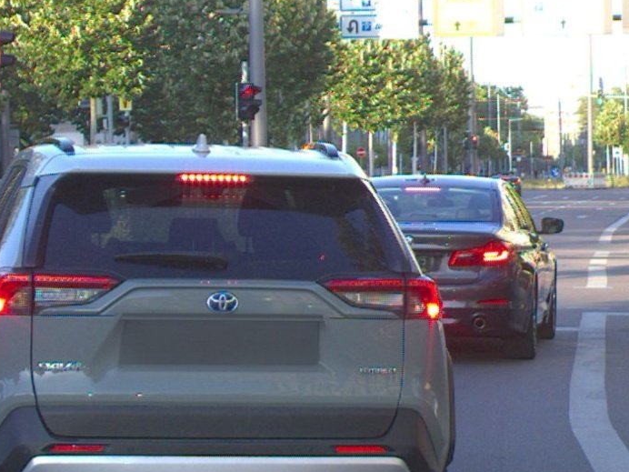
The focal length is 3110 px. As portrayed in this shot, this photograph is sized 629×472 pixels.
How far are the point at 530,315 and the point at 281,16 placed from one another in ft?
158

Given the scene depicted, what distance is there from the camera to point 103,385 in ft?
34.6

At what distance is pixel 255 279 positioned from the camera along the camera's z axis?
1062 centimetres

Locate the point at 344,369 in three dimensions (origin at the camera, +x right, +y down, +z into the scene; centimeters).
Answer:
(10, 45, 1063)

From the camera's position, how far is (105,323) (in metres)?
10.5

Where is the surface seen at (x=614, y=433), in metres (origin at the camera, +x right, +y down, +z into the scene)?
(1.80, 1.18, 18.71)

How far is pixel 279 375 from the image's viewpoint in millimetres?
10488

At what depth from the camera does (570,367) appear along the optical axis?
79.8 feet

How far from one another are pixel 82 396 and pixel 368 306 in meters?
1.01

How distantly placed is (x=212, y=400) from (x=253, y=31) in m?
61.8

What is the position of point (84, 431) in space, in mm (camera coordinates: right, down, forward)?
(-767, 652, 10467)

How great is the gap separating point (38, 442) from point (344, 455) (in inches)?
40.7

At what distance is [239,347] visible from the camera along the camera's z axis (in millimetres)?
10627

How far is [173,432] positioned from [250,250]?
166 centimetres

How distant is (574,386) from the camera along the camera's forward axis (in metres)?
22.4

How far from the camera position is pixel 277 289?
1059 centimetres

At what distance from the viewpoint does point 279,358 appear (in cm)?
1064
